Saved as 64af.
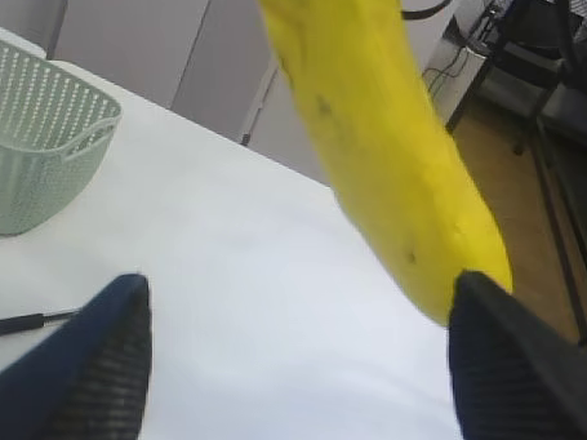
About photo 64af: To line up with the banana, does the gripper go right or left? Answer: Right.
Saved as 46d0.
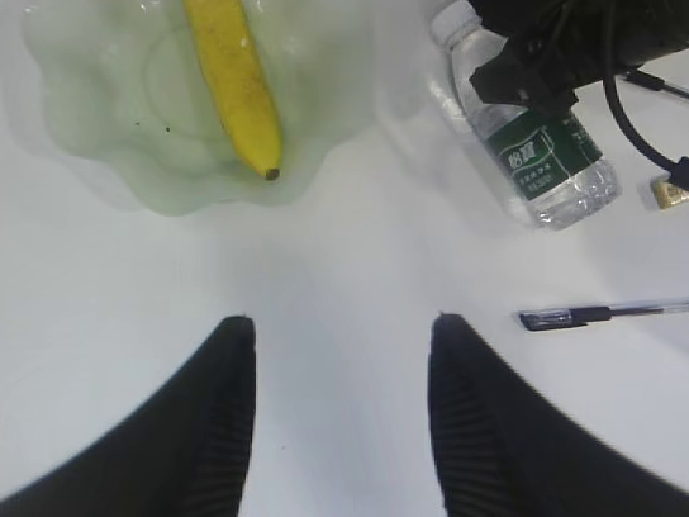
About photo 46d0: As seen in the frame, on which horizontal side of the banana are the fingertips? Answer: Right.
